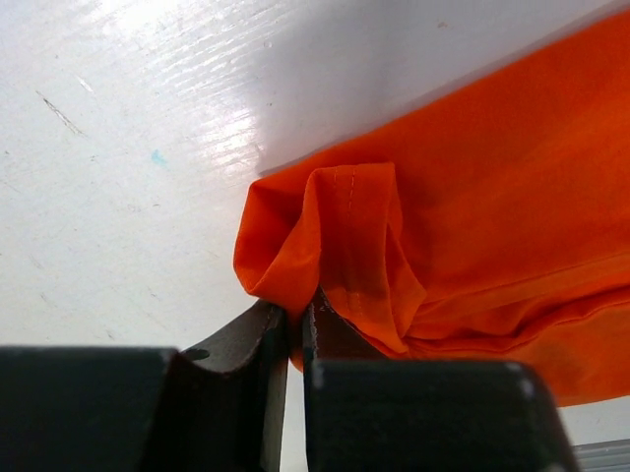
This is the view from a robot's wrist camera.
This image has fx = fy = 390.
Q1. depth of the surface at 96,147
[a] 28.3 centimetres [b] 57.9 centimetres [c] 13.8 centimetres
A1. [c] 13.8 centimetres

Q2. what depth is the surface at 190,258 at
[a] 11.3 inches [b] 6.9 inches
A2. [b] 6.9 inches

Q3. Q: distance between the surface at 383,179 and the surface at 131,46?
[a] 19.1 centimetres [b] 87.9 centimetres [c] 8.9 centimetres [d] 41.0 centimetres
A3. [c] 8.9 centimetres

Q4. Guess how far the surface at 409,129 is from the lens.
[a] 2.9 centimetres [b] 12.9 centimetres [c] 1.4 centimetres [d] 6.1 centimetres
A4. [b] 12.9 centimetres

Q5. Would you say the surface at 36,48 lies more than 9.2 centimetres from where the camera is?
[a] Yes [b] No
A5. [a] Yes

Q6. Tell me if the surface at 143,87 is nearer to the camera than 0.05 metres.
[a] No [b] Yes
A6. [a] No

